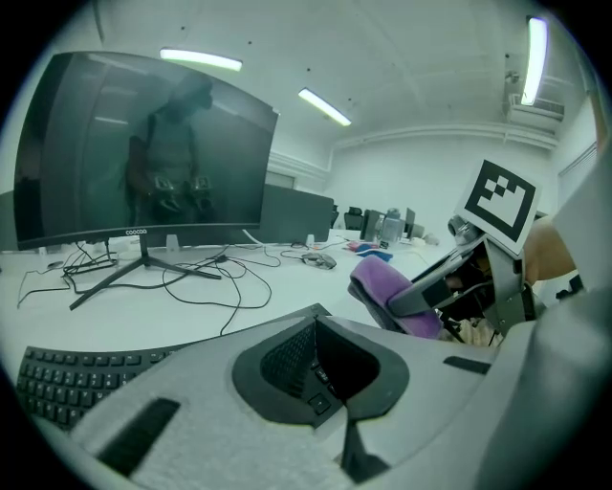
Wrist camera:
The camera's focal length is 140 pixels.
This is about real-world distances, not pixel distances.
The distance from the spot at x=416, y=143 to the spot at x=376, y=287 is 352.8 cm.
The camera sees the spot at x=440, y=190 at a depth of 200.1 cm.
The estimated depth of the spot at x=306, y=123 from the camera is 288.0 cm.
Out of the spot at x=340, y=350 and the spot at x=442, y=279, the one further from the camera is the spot at x=442, y=279.
The spot at x=416, y=143 has a depth from the camera of 214.8 cm.
